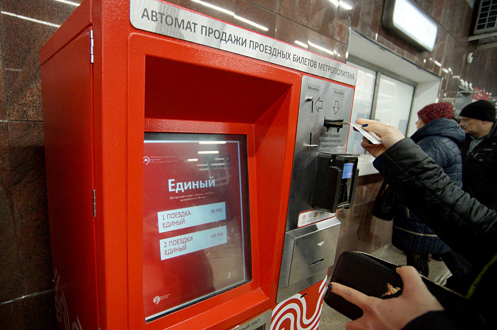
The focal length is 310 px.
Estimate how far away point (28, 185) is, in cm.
94.0
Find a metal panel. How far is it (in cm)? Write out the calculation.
Location: (316, 138)
Opposite edges: (289, 230), (331, 83)
Apparent size = √((331 - 289)² + (230 - 83)²) = 153 px
Real size ≈ 43.8 cm
Depth = focal length · real size / apparent size = 310 · 43.8 / 153 = 88.7 cm
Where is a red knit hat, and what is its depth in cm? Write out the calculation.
Location: (435, 112)
Opposite edges: (417, 116), (451, 108)
Apparent size = √((451 - 417)² + (116 - 108)²) = 35 px
Real size ≈ 22.0 cm
Depth = focal length · real size / apparent size = 310 · 22.0 / 35 = 194.9 cm
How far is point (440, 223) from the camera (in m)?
0.901
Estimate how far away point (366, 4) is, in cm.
176.9
